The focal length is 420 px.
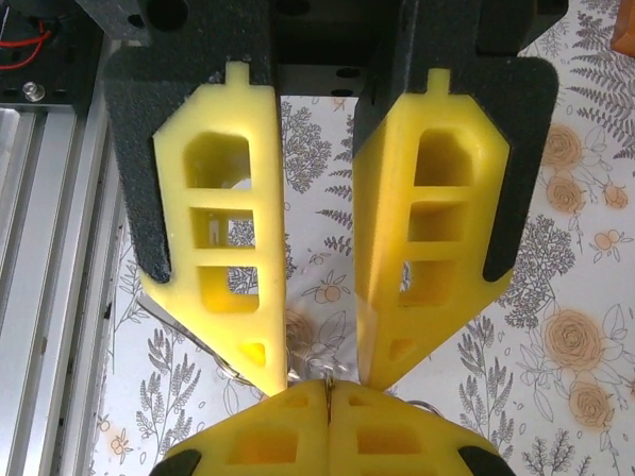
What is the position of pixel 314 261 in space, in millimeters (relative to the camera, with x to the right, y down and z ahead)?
(-2, 16, 285)

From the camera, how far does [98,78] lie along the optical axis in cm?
32.1

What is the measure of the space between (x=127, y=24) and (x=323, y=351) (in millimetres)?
219

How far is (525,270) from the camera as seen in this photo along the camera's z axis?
28.8 cm

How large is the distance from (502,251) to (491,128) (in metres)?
0.02

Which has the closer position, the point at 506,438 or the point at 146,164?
the point at 146,164

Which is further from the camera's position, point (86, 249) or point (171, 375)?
point (86, 249)

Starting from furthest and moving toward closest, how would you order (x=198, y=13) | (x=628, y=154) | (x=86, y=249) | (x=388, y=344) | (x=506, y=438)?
(x=628, y=154) → (x=86, y=249) → (x=506, y=438) → (x=388, y=344) → (x=198, y=13)

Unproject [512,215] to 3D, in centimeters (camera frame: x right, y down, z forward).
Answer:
(3.5, -0.4, 7.5)

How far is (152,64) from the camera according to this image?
64mm

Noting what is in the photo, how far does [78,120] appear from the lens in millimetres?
312

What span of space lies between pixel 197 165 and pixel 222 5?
26 mm

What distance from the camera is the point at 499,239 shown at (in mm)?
76

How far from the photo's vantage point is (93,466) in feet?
0.80

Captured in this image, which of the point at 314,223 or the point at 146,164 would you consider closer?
the point at 146,164

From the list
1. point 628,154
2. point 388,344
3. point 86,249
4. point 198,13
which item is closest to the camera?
point 198,13

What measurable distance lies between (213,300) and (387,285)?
0.03 meters

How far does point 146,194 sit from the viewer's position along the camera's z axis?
0.230ft

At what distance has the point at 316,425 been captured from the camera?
0.07 m

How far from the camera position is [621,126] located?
1.065ft

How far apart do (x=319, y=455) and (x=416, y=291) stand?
0.04 meters

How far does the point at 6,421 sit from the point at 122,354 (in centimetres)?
7.6

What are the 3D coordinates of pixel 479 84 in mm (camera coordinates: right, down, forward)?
(26, -25, 67)
